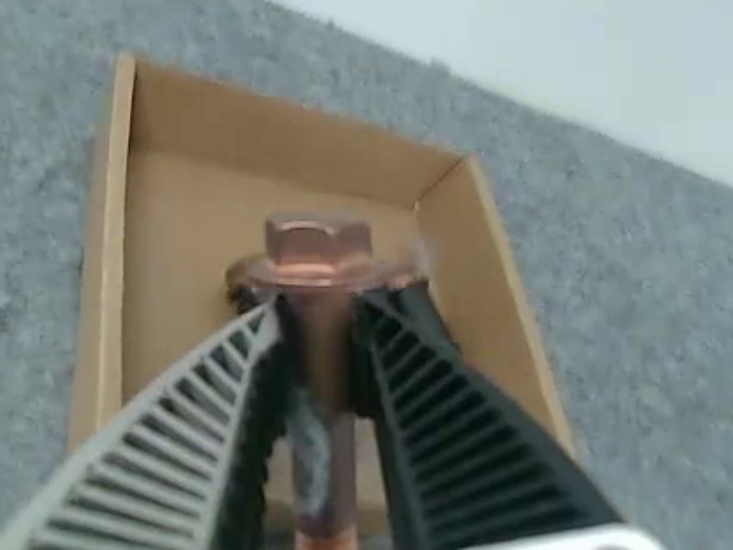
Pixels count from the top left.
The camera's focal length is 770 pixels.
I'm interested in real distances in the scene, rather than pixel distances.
The straight-line distance between the spot at pixel (187, 115) and the spot at pixel (410, 261) is 4.4 in.
The image puts the spot at pixel (408, 489) at a depth of 3.5 in.
The camera sees the spot at pixel (723, 509) at a depth of 13.8 in.
The z-distance from the camera to the spot at pixel (711, 322) is 17.4 in.
